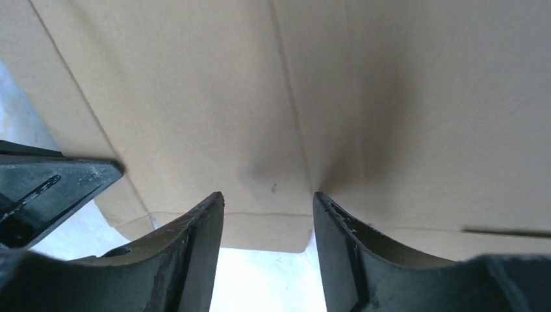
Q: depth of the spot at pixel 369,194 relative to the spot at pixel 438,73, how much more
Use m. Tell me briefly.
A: by 0.034 m
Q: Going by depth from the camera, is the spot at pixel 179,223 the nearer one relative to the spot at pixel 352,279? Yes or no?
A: No.
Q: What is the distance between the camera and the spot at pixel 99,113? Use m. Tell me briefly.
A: Depth: 0.188 m.
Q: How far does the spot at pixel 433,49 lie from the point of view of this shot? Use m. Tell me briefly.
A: I'd estimate 0.104 m.
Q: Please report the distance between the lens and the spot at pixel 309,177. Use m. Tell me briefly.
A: Somewhere near 0.150 m.
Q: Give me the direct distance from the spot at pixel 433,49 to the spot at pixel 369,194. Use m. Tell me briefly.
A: I get 0.071 m.
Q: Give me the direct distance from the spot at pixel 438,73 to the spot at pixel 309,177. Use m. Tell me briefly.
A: roughly 0.075 m
